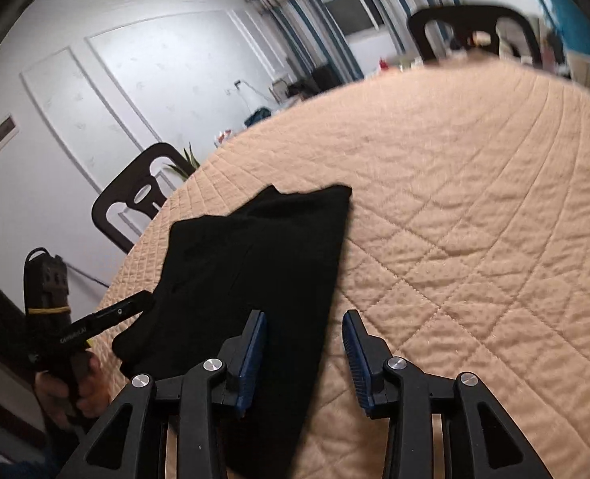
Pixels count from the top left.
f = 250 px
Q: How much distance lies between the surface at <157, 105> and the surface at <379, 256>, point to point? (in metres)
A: 2.097 meters
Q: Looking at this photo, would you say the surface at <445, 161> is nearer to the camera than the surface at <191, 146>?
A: yes
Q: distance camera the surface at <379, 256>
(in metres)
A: 0.147 meters
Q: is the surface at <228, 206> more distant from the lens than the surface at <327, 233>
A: yes
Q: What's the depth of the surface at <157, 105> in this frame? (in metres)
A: 1.526 meters
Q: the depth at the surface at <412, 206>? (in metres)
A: 0.161 meters
